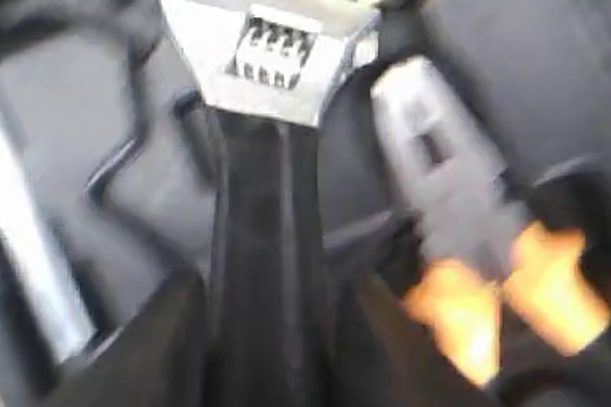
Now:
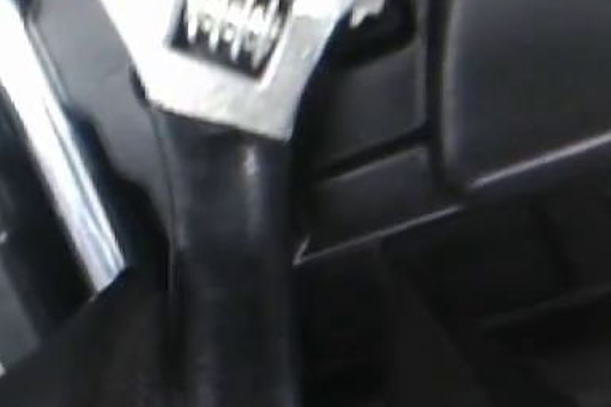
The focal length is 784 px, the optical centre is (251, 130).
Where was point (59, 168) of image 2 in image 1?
[31, 249]
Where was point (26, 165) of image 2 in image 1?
[7, 248]
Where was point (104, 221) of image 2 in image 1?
[60, 284]
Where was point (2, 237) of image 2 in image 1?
out of view
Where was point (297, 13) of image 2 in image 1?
moved
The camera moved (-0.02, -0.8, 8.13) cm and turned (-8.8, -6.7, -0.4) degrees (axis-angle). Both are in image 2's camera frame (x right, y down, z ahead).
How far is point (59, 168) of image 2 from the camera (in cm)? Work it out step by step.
In image 1: (31, 249)
Lens distortion: small
Corrected for the turn = (31, 249) rotated by (8.8, 6.7, 0.4) degrees = (129, 125)
Parallax in x = 129 - 59 = 70 px
Pixels from centre = 129 - 251 = -122 px
Depth = (focal length * move right - pixels from centre * move ahead) / parallax = (784 * (-0.02) - (-122) * 8.13) / 70 = (-15.68 - (-991.86)) / 70 = 976.18 / 70 = 13.9 cm
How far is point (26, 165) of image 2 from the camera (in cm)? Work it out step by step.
In image 1: (7, 248)
Lens distortion: small
Corrected for the turn = (7, 248) rotated by (8.8, 6.7, 0.4) degrees = (106, 124)
Parallax in x = 106 - 26 = 80 px
Pixels from centre = 106 - 251 = -145 px
Depth = (focal length * move right - pixels from centre * move ahead) / parallax = (784 * (-0.02) - (-145) * 8.13) / 80 = (-15.68 - (-1178.85)) / 80 = 1163.17 / 80 = 14.5 cm
